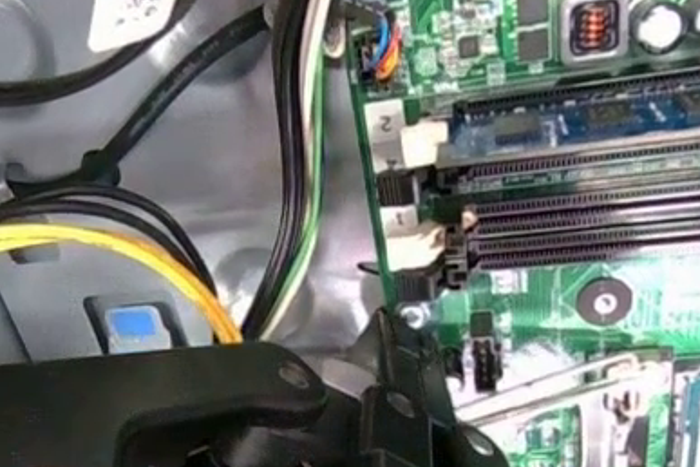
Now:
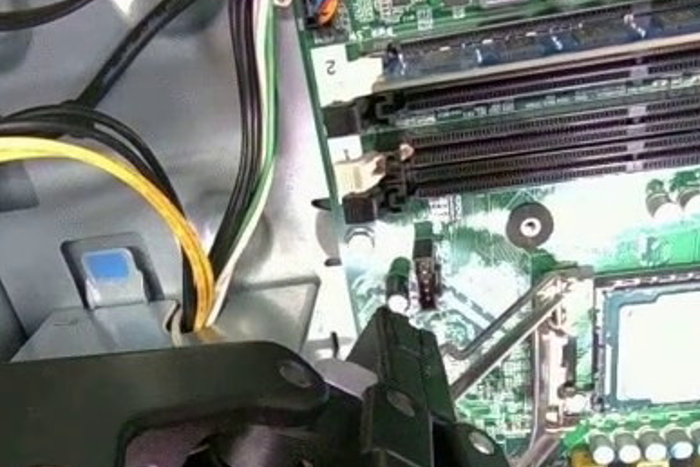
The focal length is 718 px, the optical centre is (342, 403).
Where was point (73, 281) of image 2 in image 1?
[95, 338]
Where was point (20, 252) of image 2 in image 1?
[41, 305]
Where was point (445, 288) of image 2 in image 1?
[505, 367]
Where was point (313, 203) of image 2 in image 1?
[360, 267]
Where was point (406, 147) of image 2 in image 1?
[468, 216]
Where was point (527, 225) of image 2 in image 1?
[601, 301]
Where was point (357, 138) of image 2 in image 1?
[413, 208]
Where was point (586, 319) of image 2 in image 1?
[662, 404]
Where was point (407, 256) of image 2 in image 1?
[463, 330]
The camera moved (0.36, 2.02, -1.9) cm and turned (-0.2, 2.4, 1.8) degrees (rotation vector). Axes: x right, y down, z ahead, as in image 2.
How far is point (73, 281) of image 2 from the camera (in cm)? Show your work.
In image 1: (95, 338)
Lens distortion: small
With the camera's turn undone = (95, 338) rotated by (0.2, -2.4, -1.8) degrees = (59, 343)
Parallax in y = 343 − 281 = 62 px
Pixels from centre = 343 − 403 = -60 px
Depth = (focal length × move down − pixels from centre × move ahead) / parallax = (718 × 2.02 − (-60) × (-1.9)) / 62 = (1450.36 − 114) / 62 = 1336.36 / 62 = 21.6 cm
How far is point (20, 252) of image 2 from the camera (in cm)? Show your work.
In image 1: (41, 305)
Lens distortion: small
With the camera's turn undone = (41, 305) rotated by (0.2, -2.4, -1.8) degrees = (2, 311)
Parallax in y = 311 − 252 = 59 px
Pixels from centre = 311 − 403 = -92 px
Depth = (focal length × move down − pixels from centre × move ahead) / parallax = (718 × 2.02 − (-92) × (-1.9)) / 59 = (1450.36 − 174.8) / 59 = 1275.56 / 59 = 21.6 cm
